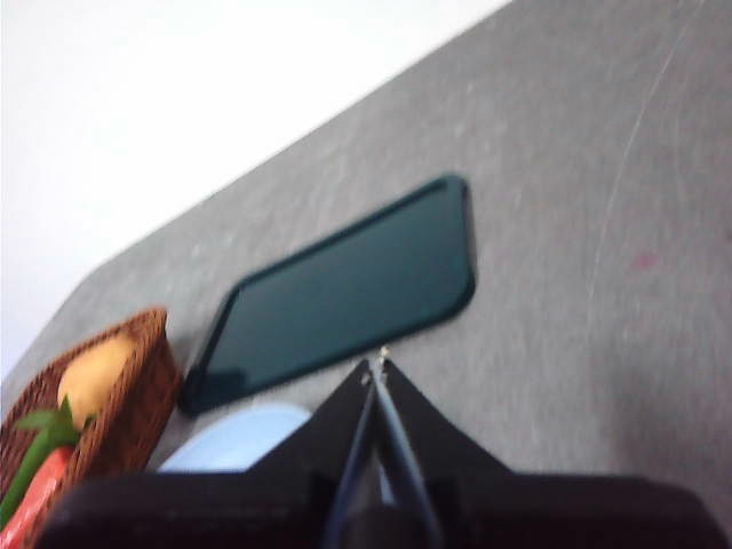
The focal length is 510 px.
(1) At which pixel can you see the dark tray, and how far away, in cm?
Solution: (343, 285), 41 cm
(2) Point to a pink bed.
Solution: I can't spot any pink bed.
